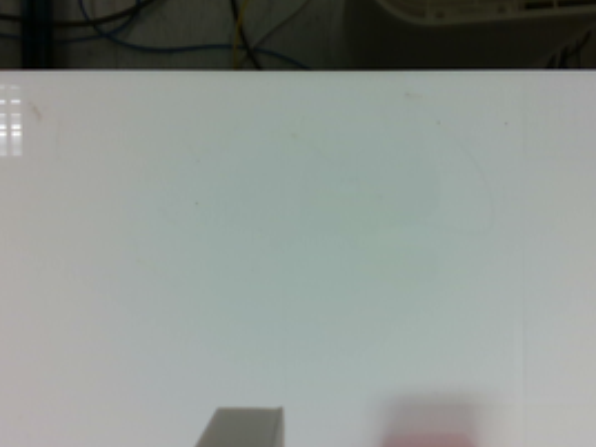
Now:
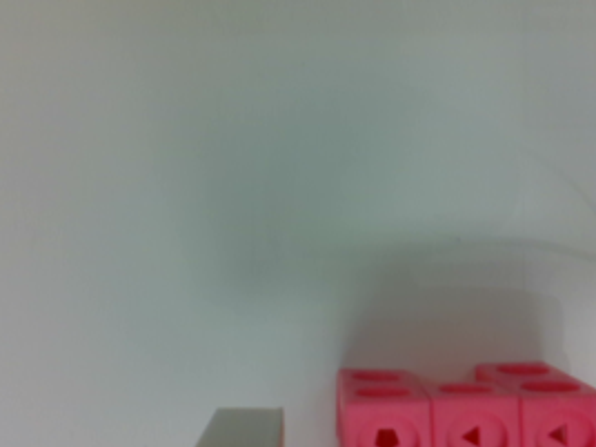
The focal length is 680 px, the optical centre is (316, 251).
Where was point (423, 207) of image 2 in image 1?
[421, 378]
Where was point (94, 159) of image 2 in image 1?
[262, 357]
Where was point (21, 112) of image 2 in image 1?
[228, 335]
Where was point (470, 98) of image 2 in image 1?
[443, 326]
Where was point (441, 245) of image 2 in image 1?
[429, 397]
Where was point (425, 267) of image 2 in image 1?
[422, 407]
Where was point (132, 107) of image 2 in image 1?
[280, 332]
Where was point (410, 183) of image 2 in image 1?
[414, 367]
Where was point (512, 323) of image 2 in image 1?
[464, 434]
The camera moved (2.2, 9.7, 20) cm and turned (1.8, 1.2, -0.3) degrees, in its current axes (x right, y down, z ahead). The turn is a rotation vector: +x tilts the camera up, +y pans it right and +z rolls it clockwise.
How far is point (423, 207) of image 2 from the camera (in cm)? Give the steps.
Match in image 1: (421, 378)
Lens distortion: small
With the camera's turn undone = (421, 378) rotated by (-1.8, -1.2, 0.3) degrees = (406, 400)
Shift in y = 400 - 207 = 193 px
Pixels from centre = 400 - 251 = 149 px
Depth = (focal length · move down - pixels from centre · move ahead) / shift = (680 · 9.7 - 149 · 20) / 193 = (6596 - 2980) / 193 = 3616 / 193 = 18.7 cm
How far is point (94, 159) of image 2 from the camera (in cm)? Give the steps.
Match in image 1: (262, 357)
Lens distortion: small
With the camera's turn undone = (262, 357) rotated by (-1.8, -1.2, 0.3) degrees = (247, 379)
Shift in y = 379 - 159 = 220 px
Pixels from centre = 379 - 251 = 128 px
Depth = (focal length · move down - pixels from centre · move ahead) / shift = (680 · 9.7 - 128 · 20) / 220 = (6596 - 2560) / 220 = 4036 / 220 = 18.3 cm
